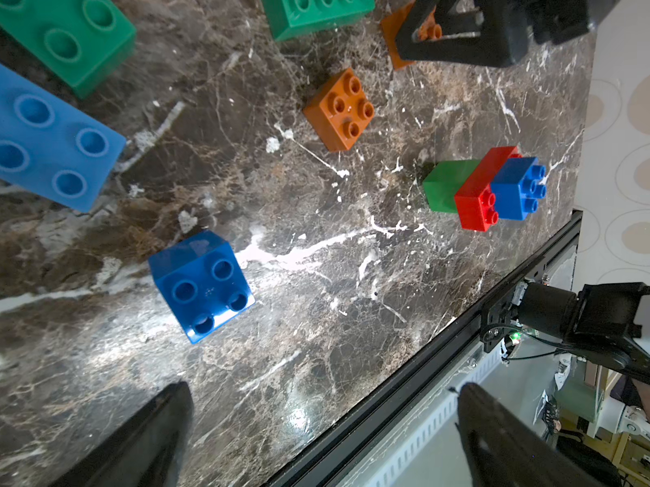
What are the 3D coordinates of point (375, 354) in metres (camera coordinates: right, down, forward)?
(0.047, 0.098, 0.256)

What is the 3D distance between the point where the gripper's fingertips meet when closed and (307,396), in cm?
13.5

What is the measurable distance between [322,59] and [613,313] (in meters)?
0.417

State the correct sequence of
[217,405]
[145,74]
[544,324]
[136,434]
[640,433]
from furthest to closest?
[640,433] → [544,324] → [217,405] → [145,74] → [136,434]

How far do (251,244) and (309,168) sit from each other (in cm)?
6.0

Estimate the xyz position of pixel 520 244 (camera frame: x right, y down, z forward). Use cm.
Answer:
(29.5, 0.2, 41.7)

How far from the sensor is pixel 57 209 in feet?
0.367

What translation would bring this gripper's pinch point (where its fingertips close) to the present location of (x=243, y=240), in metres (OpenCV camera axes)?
(-0.047, -0.052, 0.067)

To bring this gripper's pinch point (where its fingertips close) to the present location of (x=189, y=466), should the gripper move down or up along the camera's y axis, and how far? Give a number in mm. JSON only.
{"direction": "down", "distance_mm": 78}

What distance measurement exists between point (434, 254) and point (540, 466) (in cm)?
23.5

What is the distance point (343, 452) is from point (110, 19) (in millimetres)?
312

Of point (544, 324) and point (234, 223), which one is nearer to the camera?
point (234, 223)

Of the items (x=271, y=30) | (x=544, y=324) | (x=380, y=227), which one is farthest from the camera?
(x=544, y=324)

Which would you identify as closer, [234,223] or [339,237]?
[234,223]

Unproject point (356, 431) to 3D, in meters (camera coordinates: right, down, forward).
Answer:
(0.029, 0.164, 0.255)

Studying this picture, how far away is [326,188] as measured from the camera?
0.190 m

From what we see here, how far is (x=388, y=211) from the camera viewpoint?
231mm

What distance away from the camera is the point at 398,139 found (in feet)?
0.734

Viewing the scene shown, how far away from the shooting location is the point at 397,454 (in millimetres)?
301

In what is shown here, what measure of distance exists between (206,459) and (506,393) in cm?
52.0

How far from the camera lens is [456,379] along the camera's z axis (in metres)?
0.355

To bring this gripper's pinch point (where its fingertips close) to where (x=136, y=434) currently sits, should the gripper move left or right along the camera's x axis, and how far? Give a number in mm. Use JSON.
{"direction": "left", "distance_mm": 48}

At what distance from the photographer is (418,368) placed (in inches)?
12.01

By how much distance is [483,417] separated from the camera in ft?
0.263

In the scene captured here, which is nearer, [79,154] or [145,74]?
[79,154]

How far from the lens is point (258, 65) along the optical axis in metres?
0.149

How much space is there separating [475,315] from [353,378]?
0.218 m
